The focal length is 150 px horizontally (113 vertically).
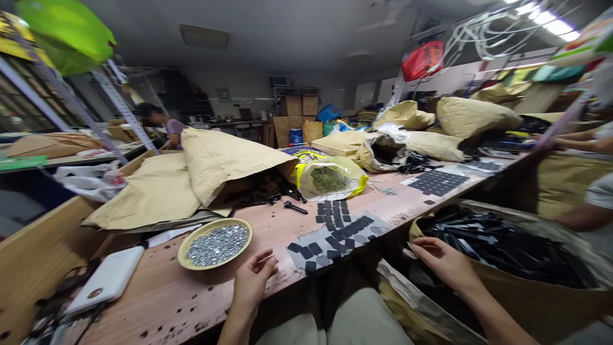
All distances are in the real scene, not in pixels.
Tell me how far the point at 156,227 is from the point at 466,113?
1905 mm

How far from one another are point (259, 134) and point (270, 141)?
115.8 cm

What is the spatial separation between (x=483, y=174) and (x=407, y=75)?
4.196 feet

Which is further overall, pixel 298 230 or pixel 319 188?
pixel 319 188

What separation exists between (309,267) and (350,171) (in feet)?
1.67

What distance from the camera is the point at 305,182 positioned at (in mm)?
617

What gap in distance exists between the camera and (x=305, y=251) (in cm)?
40.6

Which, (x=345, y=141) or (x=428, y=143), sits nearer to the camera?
(x=345, y=141)

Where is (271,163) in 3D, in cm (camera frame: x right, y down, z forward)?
(-11.7, -4.2, 62.5)

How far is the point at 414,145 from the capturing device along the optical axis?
3.416 ft

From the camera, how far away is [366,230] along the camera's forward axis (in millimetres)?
465

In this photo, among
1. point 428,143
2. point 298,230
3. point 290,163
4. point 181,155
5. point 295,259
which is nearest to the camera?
point 295,259

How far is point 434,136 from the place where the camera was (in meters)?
1.10

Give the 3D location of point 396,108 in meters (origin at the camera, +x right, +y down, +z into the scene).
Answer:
(0.875, -0.737, 1.348)

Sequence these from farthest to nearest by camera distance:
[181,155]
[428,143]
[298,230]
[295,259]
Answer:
1. [428,143]
2. [181,155]
3. [298,230]
4. [295,259]

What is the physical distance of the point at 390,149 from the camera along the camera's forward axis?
107.6 cm

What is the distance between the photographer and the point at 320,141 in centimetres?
104.9

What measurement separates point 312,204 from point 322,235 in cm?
17.2

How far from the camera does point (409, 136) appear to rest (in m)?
1.10

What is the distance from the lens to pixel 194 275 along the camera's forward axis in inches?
14.10

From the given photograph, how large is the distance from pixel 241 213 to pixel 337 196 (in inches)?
15.55

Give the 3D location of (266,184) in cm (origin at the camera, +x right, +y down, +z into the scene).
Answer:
(-15.8, 9.1, 73.6)

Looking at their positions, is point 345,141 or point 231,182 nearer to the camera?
point 231,182
